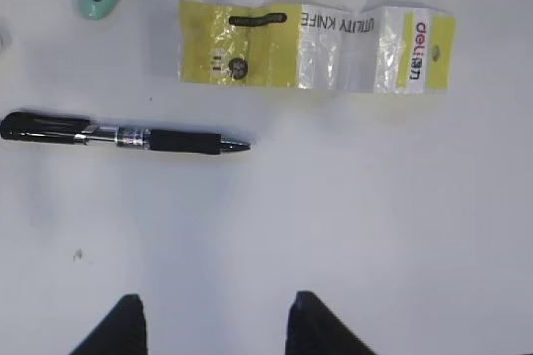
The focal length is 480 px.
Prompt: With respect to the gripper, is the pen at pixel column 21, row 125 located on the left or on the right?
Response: Left.

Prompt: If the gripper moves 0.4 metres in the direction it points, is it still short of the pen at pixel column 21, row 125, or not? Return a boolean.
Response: false

